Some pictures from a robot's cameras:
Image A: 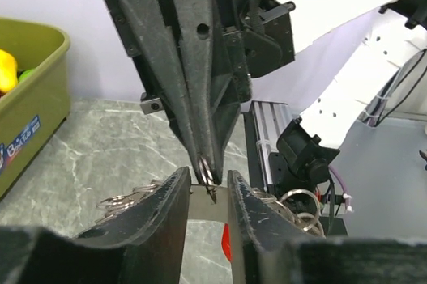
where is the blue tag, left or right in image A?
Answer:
Left.
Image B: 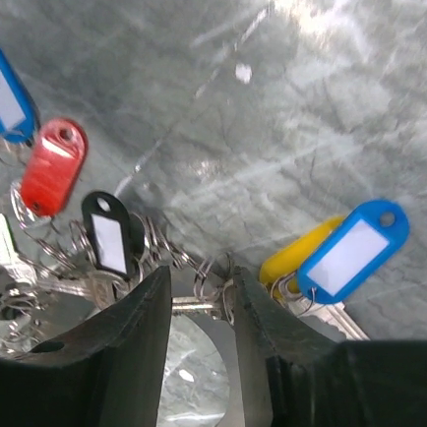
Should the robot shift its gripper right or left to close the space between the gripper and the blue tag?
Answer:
Right.
